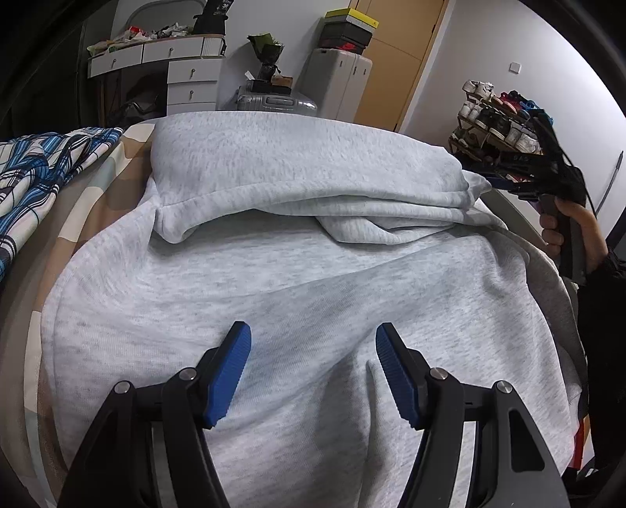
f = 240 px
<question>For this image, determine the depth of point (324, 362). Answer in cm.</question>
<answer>12.1 centimetres</answer>
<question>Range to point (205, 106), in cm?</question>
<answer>111.5 centimetres</answer>
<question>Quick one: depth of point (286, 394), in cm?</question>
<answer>10.8 centimetres</answer>
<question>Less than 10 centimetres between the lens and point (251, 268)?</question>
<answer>no</answer>
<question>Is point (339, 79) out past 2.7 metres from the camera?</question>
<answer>no</answer>
